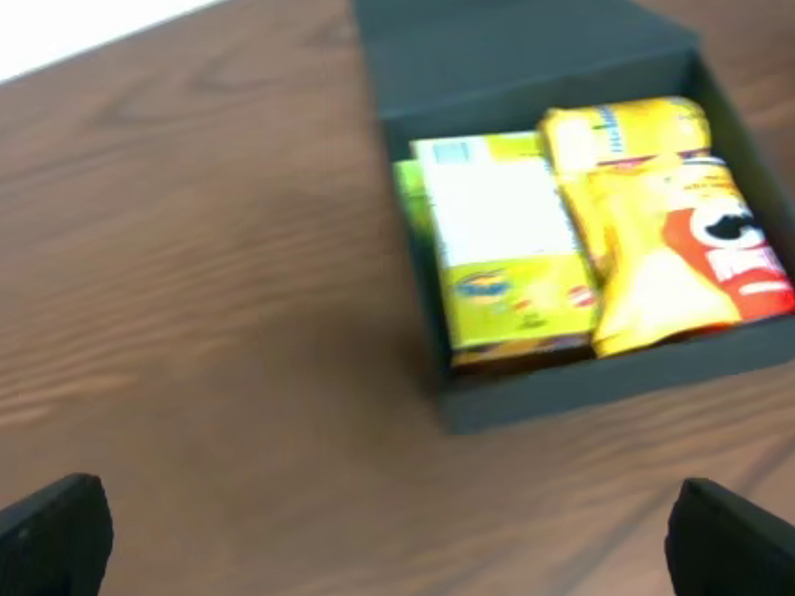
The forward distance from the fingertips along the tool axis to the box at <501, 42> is 15 inches.
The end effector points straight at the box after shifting 3 inches right and 2 inches up.
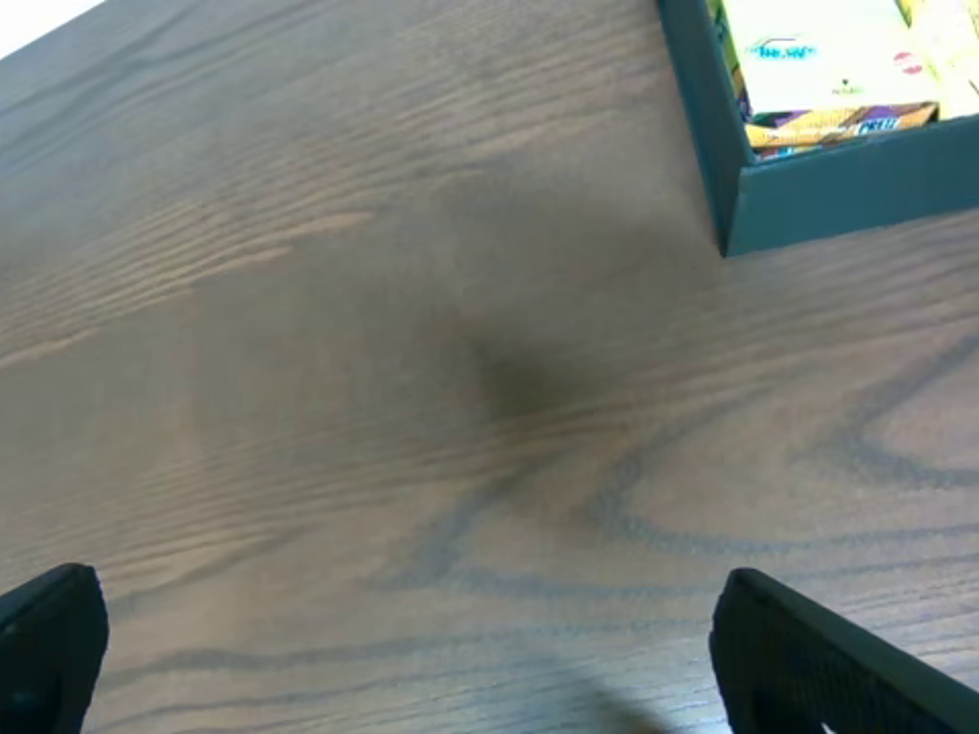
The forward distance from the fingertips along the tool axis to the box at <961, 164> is 9 inches.
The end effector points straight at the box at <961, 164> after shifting 9 inches right and 1 inch up.
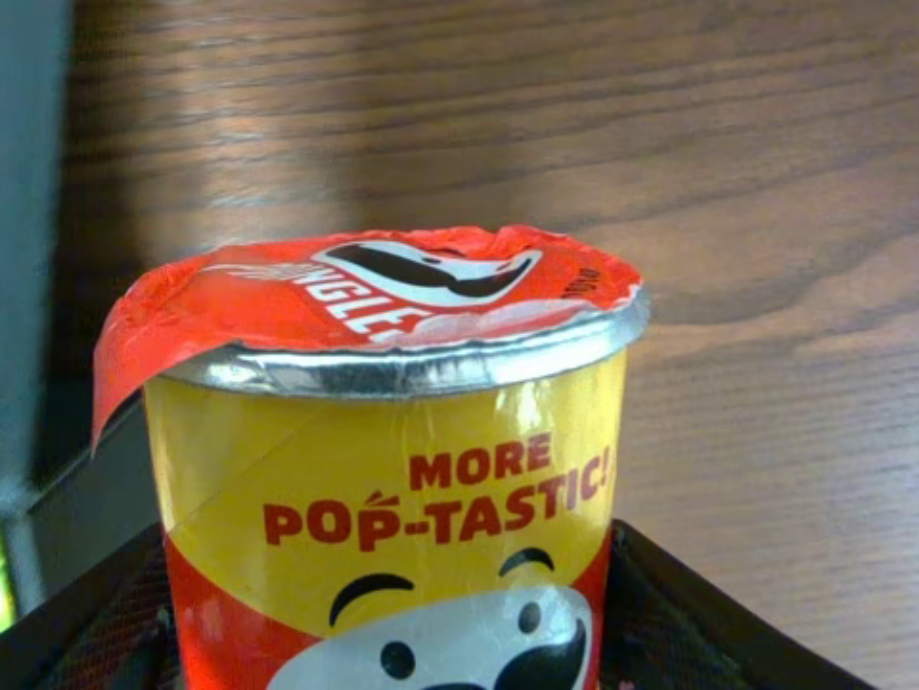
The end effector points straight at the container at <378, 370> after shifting 0 inches right and 2 inches up.
